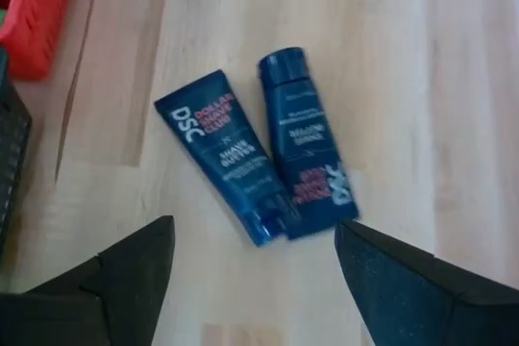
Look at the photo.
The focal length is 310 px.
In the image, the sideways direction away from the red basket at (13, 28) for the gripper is right.
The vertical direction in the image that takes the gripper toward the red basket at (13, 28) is up.
